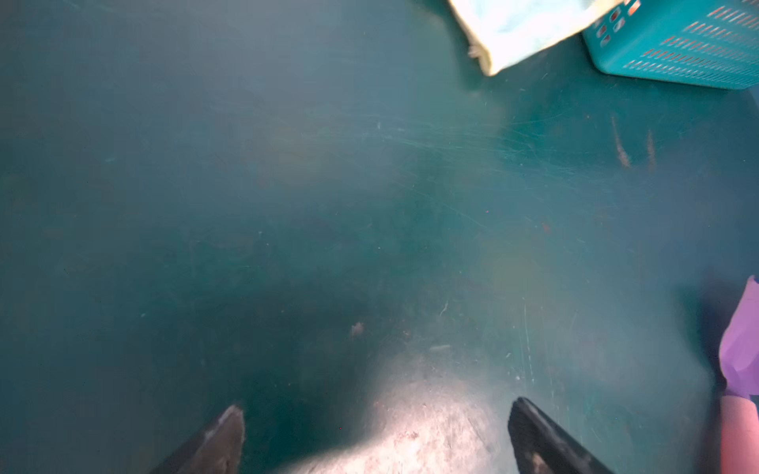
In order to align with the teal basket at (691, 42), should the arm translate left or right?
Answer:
Right
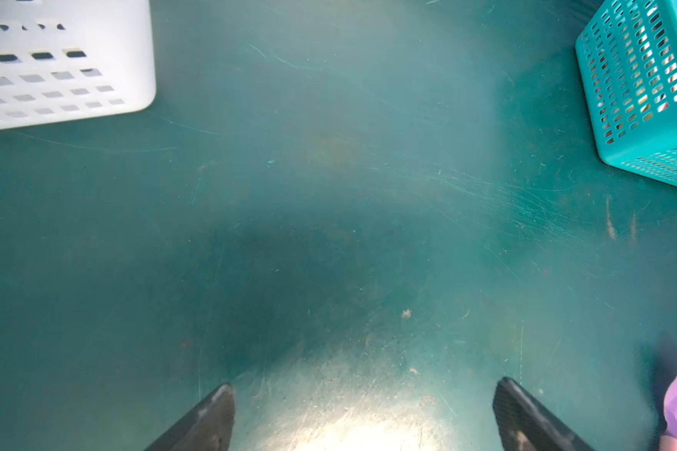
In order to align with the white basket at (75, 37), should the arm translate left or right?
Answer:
Left
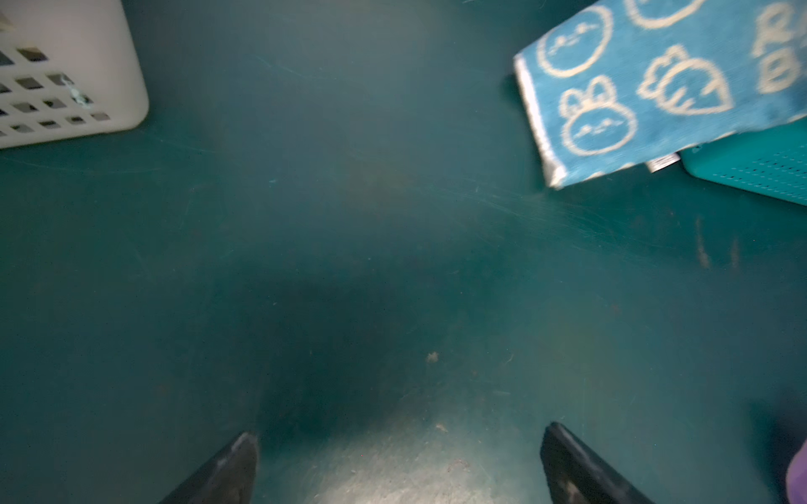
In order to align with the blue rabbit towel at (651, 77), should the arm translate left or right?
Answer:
Right
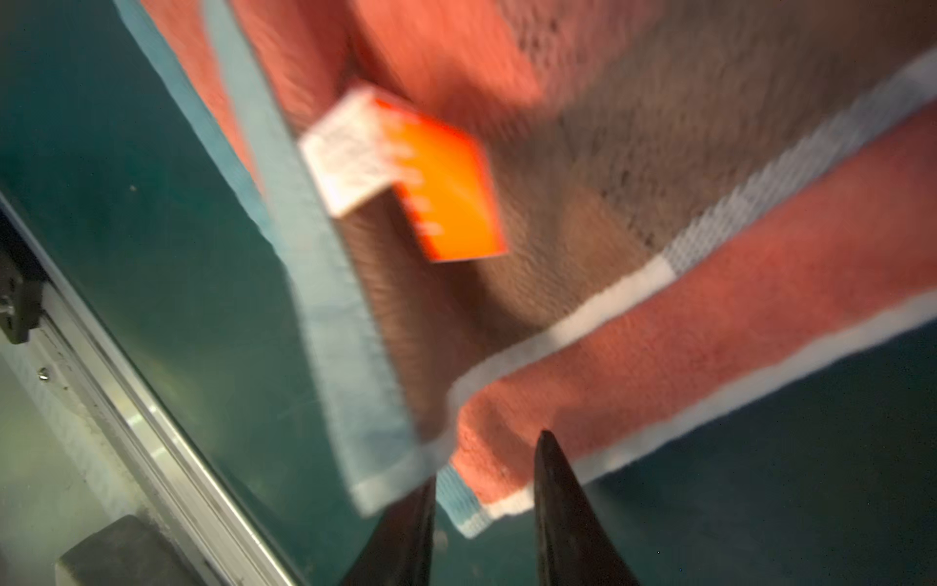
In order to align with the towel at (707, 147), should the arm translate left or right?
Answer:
Right
